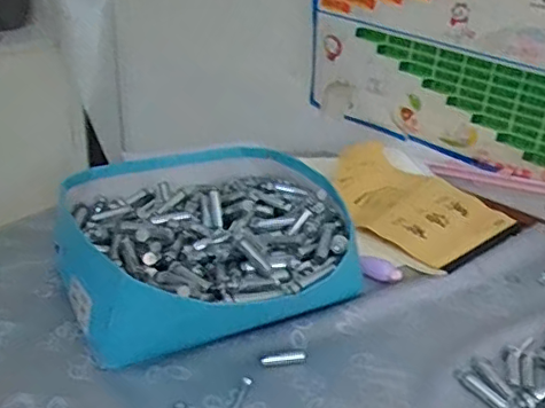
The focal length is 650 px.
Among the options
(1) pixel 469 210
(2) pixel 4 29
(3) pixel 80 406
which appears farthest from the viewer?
(2) pixel 4 29

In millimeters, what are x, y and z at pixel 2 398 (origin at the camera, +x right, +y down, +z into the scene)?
(-218, 157, 517)

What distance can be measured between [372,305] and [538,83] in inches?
14.67

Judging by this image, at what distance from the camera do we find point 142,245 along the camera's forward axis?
0.595 metres

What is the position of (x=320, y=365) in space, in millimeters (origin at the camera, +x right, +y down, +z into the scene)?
(43, 145, 584)

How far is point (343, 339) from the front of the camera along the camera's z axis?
617 mm

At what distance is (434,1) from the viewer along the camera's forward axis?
85.0 cm

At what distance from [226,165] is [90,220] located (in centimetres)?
17.1

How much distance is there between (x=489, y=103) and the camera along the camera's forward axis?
0.864 metres

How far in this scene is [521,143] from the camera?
0.859 meters

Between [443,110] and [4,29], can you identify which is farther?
[4,29]

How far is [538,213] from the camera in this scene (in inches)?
34.58

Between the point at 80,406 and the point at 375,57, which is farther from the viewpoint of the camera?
the point at 375,57

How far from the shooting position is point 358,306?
0.658 metres

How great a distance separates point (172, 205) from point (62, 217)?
120 millimetres

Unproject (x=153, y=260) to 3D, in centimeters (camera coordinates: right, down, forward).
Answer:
(-11.0, 5.2, 59.2)

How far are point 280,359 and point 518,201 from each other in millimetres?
474

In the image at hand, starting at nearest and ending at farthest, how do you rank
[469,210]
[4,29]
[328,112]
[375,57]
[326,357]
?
[326,357] < [469,210] < [375,57] < [328,112] < [4,29]

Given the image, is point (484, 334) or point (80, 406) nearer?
point (80, 406)

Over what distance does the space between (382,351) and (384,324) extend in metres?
0.037

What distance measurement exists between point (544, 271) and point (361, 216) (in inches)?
8.92

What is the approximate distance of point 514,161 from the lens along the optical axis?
0.882m

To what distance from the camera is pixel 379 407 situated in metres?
0.547
